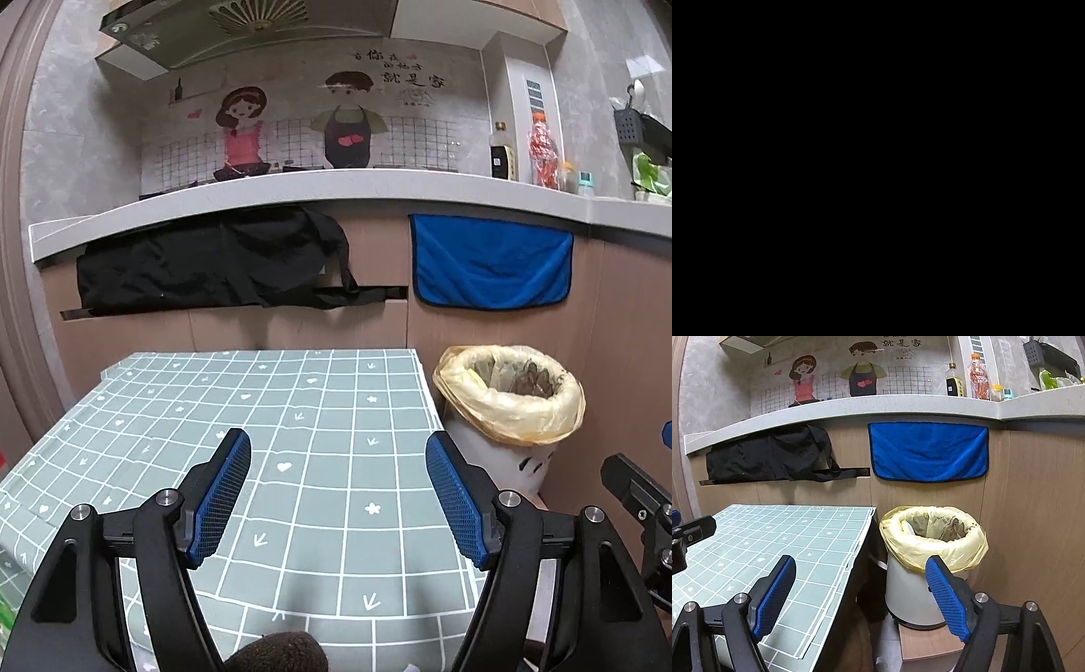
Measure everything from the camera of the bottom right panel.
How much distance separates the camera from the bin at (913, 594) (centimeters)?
43.1 cm.

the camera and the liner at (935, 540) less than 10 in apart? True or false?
False.

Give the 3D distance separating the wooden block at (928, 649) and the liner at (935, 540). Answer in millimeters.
309 mm.

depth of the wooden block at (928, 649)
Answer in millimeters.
406 mm.

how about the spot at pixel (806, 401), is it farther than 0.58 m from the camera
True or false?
True.

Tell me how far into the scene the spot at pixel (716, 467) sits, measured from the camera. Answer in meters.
0.631 m.

